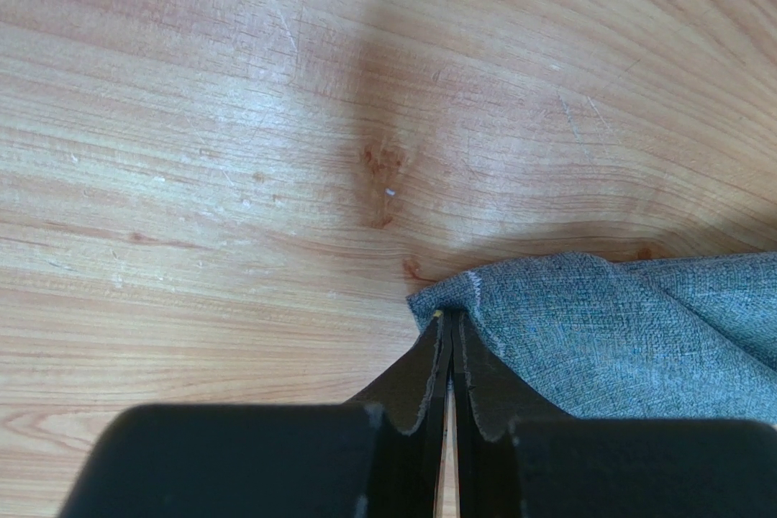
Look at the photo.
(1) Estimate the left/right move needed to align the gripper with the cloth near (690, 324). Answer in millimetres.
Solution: right: 74 millimeters
